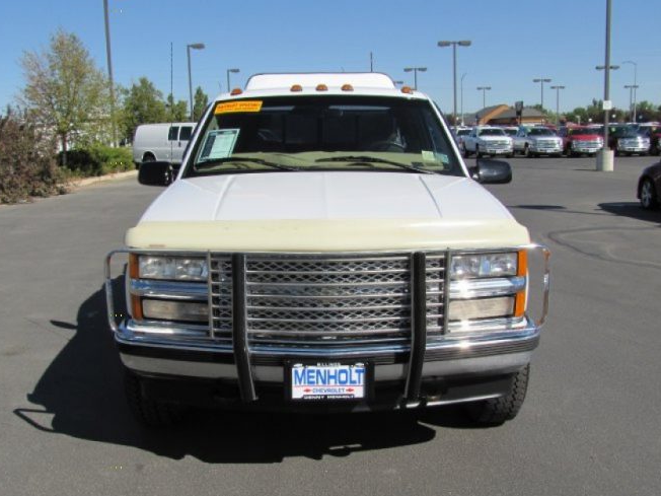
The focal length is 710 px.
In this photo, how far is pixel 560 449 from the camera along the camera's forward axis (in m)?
3.96

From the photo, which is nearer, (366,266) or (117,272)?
(366,266)

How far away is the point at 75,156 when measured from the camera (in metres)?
28.3

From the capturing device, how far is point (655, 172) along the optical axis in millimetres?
14751

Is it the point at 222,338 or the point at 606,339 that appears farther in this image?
the point at 606,339

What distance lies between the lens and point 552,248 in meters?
10.6

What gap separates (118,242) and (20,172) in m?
9.81

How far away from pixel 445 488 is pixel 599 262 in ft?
22.2

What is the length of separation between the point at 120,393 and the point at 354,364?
2194 mm

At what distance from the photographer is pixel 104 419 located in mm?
4405

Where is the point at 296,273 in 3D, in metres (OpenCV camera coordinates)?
(-0.16, 0.12, 3.38)

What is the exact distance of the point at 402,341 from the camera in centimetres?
342

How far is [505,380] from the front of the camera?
3692 mm

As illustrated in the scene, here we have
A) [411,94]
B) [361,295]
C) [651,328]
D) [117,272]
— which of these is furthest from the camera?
[117,272]

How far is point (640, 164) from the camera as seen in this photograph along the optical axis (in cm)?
3082

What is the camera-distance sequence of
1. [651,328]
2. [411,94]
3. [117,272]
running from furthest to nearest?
1. [117,272]
2. [651,328]
3. [411,94]

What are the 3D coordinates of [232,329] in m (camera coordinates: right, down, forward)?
(-0.47, 0.39, 3.37)

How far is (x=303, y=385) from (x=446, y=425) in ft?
4.46

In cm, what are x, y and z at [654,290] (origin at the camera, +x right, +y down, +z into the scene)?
(356, 47, 788)

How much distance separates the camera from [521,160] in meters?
37.1

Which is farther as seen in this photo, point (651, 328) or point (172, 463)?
point (651, 328)

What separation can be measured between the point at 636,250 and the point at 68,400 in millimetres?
8561

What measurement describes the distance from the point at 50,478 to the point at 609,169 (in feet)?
86.1
